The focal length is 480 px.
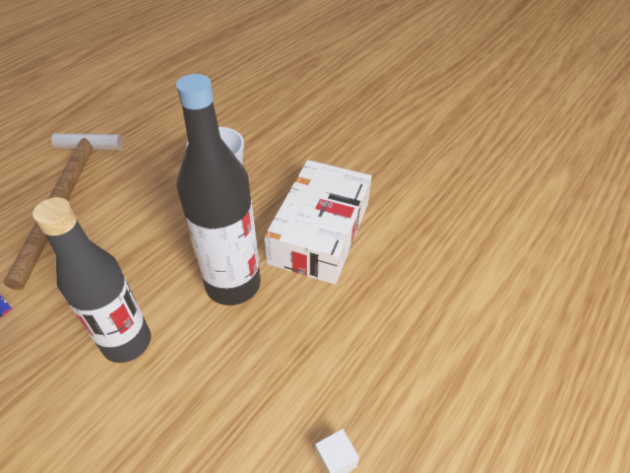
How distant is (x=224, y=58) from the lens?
3.410 feet

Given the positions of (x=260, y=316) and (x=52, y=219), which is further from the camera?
(x=260, y=316)

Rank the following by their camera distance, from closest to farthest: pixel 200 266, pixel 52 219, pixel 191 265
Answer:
1. pixel 52 219
2. pixel 200 266
3. pixel 191 265

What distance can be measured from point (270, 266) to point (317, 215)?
98mm

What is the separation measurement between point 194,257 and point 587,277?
21.56 inches

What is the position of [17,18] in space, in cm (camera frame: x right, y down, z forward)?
(-70.9, -51.9, 114.9)

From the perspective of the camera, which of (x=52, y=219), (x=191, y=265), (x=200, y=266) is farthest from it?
(x=191, y=265)

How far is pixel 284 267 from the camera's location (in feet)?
2.184

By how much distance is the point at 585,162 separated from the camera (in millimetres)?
829

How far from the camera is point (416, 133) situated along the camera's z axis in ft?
2.873

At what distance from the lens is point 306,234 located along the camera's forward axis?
0.631 meters

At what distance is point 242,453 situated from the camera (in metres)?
0.510

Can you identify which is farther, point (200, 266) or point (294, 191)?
point (294, 191)

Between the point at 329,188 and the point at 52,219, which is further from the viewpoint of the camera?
the point at 329,188

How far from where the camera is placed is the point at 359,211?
68.8 cm

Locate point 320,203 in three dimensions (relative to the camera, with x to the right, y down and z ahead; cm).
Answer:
(0.7, -4.6, 66.9)

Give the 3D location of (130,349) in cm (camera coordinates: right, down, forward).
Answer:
(-21.5, 13.1, 56.2)

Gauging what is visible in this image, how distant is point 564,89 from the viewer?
0.978 metres

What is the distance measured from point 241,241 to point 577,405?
425 mm

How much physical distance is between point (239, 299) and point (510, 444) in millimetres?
355

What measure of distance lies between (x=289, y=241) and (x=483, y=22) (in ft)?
2.871

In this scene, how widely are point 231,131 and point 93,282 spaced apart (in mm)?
353

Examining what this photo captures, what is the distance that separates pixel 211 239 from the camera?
53.1 centimetres
